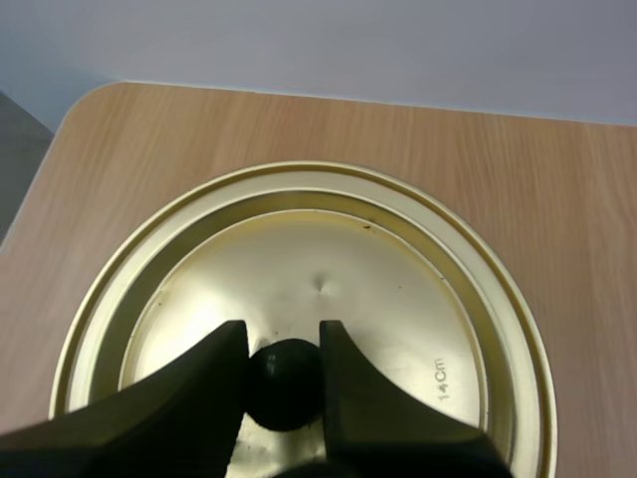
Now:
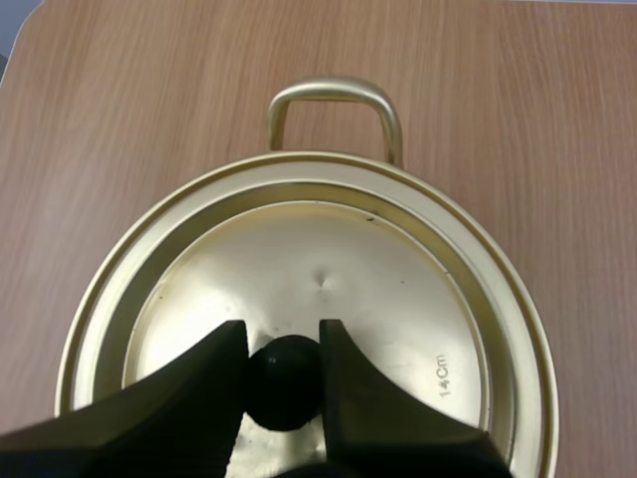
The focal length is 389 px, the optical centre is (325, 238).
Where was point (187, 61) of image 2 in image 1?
[201, 145]
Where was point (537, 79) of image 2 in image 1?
[486, 174]
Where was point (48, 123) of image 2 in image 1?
[80, 190]
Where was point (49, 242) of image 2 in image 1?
[70, 291]
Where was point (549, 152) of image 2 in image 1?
[495, 234]
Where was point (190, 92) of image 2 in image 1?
[202, 170]
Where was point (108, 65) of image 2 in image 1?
[136, 145]
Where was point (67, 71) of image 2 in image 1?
[101, 148]
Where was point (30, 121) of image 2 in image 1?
[66, 188]
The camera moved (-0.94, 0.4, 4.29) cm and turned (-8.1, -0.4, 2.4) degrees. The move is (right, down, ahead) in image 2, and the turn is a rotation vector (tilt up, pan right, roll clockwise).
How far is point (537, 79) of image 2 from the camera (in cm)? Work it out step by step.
Match in image 1: (486, 174)
Lens distortion: small
Without the rotation = (486, 174) rotated by (8.1, 0.4, -2.4) degrees = (491, 108)
Disparity in x = 491 − 537 = -46 px
Pixels from centre = 491 − 325 = 166 px
Depth = (focal length × move right − pixels from centre × move ahead) ÷ disparity = (389 × (-0.94) − 166 × 4.29) ÷ (-46) = (-365.66 − 712.14) ÷ (-46) = -1077.8 ÷ (-46) = 23.4 cm
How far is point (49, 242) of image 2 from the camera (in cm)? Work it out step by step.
Match in image 1: (70, 291)
Lens distortion: small
Without the rotation = (70, 291) rotated by (8.1, 0.4, -2.4) degrees = (78, 246)
Disparity in x = 78 − 49 = 29 px
Pixels from centre = 78 − 325 = -247 px
Depth = (focal length × move right − pixels from centre × move ahead) ÷ disparity = (389 × (-0.94) − (-247) × 4.29) ÷ 29 = (-365.66 − (-1059.63)) ÷ 29 = 693.97 ÷ 29 = 23.9 cm
